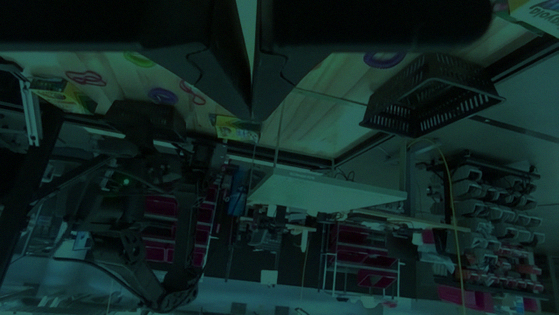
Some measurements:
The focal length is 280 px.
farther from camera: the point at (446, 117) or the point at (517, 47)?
The point at (446, 117).
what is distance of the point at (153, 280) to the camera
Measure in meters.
About 0.568m.
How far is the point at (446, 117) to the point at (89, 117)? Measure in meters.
About 0.771m.
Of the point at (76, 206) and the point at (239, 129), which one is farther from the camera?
The point at (239, 129).
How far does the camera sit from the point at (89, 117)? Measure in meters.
About 0.698m.
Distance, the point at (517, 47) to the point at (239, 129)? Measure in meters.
About 0.471m.
